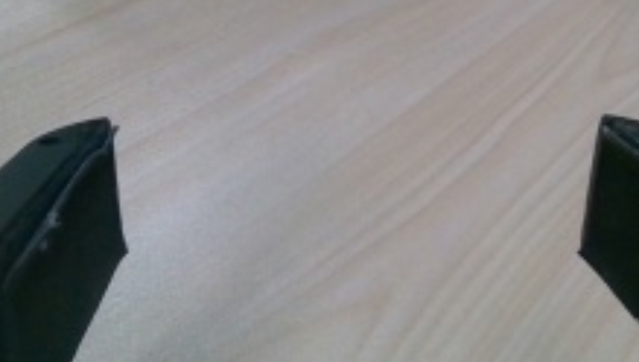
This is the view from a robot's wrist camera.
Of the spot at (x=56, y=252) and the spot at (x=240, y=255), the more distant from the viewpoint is the spot at (x=240, y=255).
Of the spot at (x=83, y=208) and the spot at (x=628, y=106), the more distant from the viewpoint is the spot at (x=628, y=106).
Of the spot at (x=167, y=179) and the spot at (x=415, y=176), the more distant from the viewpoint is the spot at (x=415, y=176).
